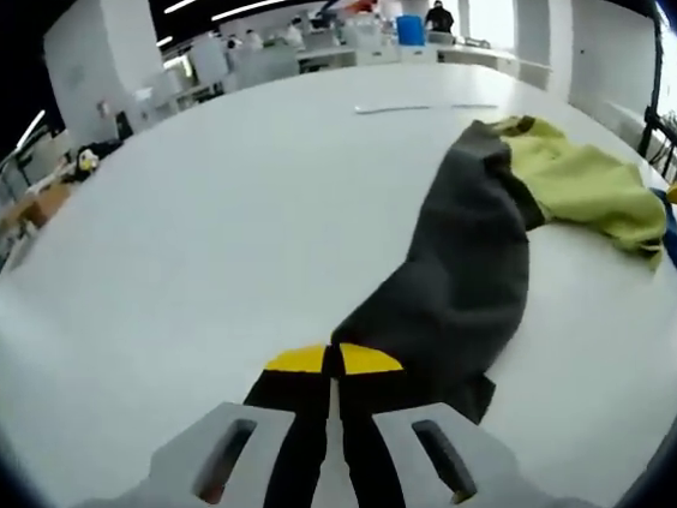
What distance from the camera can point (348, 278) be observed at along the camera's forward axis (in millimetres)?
161

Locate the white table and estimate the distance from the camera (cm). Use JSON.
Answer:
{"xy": [201, 232], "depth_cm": 21.3}

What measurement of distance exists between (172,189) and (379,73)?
0.651 meters

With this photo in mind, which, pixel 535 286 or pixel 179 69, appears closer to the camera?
pixel 535 286

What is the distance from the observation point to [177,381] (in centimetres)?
12.1

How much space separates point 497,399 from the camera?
9.6 centimetres

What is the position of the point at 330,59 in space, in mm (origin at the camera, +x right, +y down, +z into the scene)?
(-94, -2878, 2996)

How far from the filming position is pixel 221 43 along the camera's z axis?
1.436 meters

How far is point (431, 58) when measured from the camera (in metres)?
1.722

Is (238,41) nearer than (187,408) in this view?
No

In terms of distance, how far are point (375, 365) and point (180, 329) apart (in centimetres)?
13.5

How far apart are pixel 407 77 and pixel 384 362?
711mm

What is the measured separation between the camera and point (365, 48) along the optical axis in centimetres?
164.3

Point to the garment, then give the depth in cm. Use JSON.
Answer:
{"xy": [463, 279], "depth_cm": 12.5}

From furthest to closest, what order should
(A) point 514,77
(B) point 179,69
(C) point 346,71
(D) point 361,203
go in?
(A) point 514,77
(B) point 179,69
(C) point 346,71
(D) point 361,203

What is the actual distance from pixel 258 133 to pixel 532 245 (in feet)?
1.286

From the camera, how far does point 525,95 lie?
44.8 centimetres

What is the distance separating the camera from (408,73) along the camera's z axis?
59.2 cm

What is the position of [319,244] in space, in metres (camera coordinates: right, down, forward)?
(-0.013, -0.007, 0.184)
